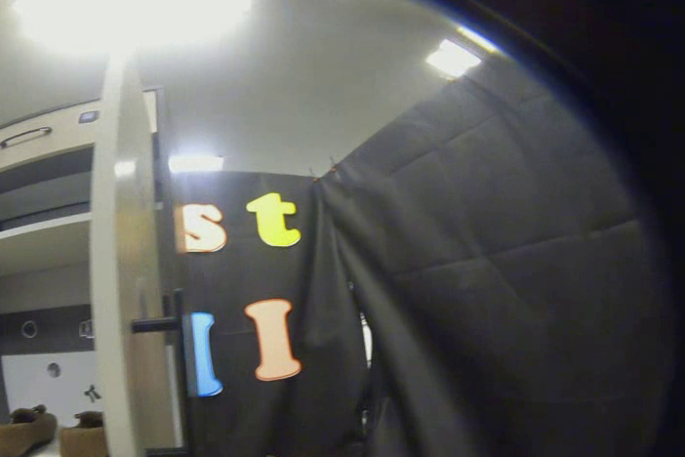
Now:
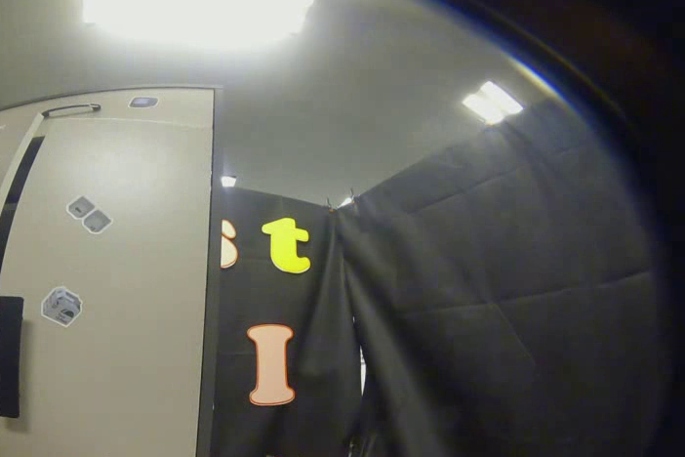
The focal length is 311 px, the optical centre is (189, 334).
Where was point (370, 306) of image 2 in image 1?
[364, 271]
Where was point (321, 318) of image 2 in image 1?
[319, 288]
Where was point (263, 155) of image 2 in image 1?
[239, 134]
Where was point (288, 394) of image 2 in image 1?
[294, 366]
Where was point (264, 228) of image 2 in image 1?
[249, 206]
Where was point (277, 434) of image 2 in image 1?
[289, 406]
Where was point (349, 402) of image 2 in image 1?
[357, 369]
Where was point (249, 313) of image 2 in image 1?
[244, 292]
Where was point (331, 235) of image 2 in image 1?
[318, 205]
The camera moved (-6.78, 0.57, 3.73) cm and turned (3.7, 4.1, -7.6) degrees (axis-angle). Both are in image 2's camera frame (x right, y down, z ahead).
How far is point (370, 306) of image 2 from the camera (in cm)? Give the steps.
Same point in image 1: (364, 271)
Lens distortion: too large to triangulate
Depth ≈ 94.8 cm
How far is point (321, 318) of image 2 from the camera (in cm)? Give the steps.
Same point in image 1: (319, 288)
Lens distortion: too large to triangulate
Depth ≈ 105.6 cm
